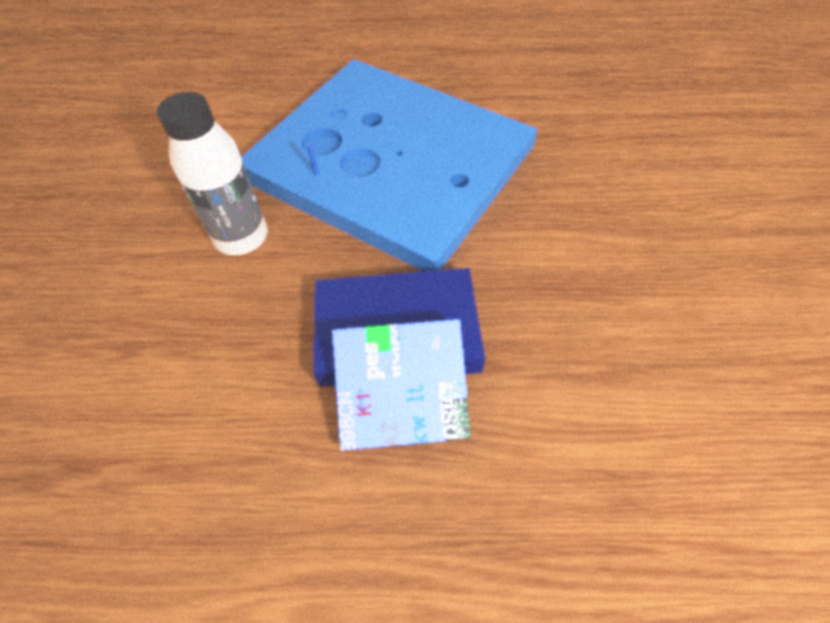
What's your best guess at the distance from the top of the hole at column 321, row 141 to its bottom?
0.009 meters
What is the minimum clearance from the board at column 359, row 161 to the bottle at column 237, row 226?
0.023 meters
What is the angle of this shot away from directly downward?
32 deg
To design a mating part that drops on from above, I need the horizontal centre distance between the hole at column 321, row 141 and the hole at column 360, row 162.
0.042 meters
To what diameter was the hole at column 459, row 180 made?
0.015 meters
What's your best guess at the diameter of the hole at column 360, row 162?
0.033 meters
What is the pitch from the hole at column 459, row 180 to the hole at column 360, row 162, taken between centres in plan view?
0.082 meters
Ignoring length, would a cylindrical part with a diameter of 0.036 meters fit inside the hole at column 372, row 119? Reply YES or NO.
NO
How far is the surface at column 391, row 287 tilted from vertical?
90 deg
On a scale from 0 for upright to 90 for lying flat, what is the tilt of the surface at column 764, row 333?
90 deg
